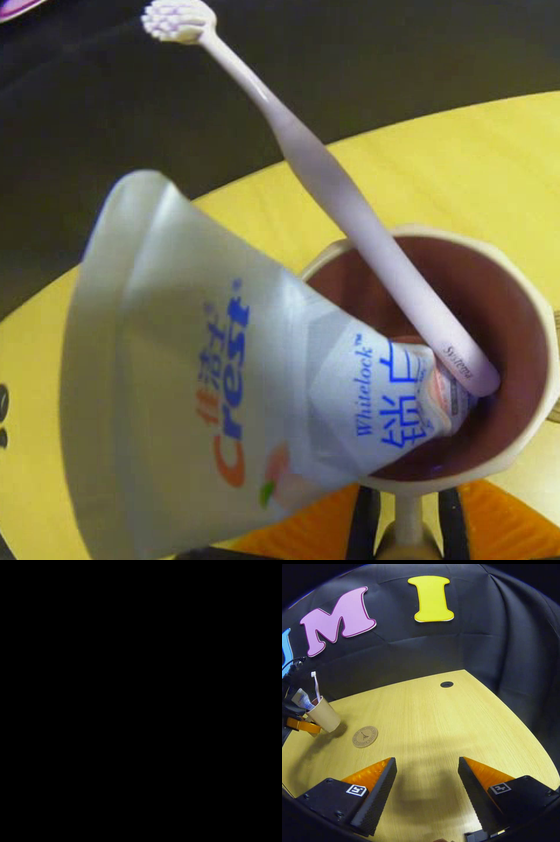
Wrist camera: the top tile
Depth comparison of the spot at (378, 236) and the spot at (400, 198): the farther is the spot at (400, 198).
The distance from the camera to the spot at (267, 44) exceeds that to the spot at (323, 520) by 16.5cm.
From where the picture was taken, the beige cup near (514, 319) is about 8.0cm away.
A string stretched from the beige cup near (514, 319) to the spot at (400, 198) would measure 24.8cm.
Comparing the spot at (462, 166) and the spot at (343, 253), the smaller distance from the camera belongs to the spot at (343, 253).
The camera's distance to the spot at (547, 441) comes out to 15.7cm.
